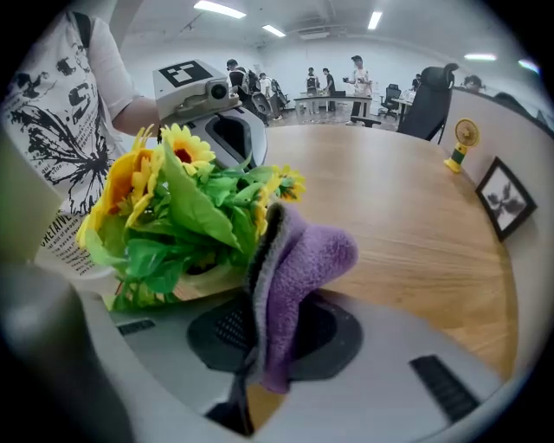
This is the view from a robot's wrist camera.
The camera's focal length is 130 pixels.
What's the depth of the surface at (383, 297) in this frame? Round it.
=> 10 cm
Range to the surface at (248, 143)? Round it.
=> 12 cm
Camera-to-surface at (330, 254) range? Round it.
=> 7 cm
What's the depth of the surface at (344, 170) in this frame? Round it.
=> 24 cm
